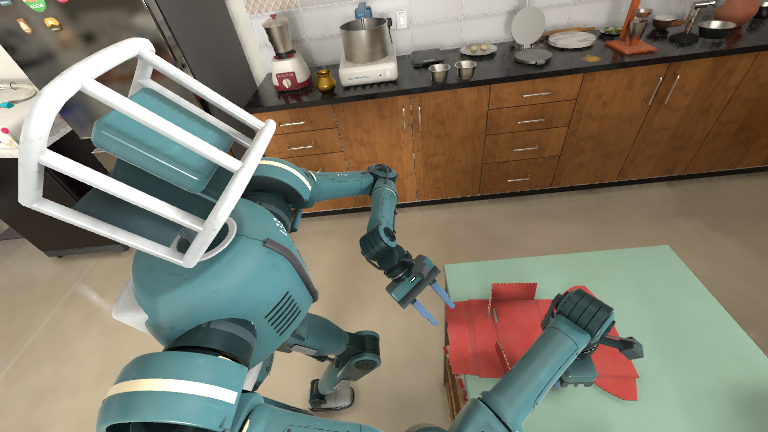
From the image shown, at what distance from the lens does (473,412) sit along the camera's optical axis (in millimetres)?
395

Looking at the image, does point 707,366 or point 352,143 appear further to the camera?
point 352,143

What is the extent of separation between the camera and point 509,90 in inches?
63.91

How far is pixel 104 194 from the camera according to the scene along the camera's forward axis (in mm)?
390

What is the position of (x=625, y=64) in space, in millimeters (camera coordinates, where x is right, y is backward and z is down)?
(1143, -1529, -717)

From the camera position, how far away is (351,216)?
2227 millimetres

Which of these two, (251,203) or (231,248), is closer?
(231,248)

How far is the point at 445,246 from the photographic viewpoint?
1935 mm

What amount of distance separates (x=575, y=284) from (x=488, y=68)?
1.282 m

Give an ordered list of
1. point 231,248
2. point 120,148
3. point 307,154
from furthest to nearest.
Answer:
1. point 307,154
2. point 231,248
3. point 120,148

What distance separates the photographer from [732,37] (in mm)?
1583

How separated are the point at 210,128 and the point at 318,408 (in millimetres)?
1307

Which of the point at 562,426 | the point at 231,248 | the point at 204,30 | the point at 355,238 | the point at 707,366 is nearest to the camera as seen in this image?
the point at 231,248

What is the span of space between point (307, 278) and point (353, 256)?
1.396 m

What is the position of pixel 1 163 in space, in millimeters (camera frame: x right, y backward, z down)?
(-2027, -1713, -278)

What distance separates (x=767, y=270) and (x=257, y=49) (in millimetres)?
2943

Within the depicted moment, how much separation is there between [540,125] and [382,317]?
1.329 meters

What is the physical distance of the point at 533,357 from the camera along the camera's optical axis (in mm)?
430

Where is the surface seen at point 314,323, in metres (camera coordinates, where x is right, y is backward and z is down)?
(-0.208, -0.967, 0.322)

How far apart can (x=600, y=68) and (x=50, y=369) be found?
10.204 ft

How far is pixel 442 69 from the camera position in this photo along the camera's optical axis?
63.79 inches

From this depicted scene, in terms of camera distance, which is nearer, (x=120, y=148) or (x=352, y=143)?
(x=120, y=148)

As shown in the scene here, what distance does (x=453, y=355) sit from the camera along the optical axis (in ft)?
2.213
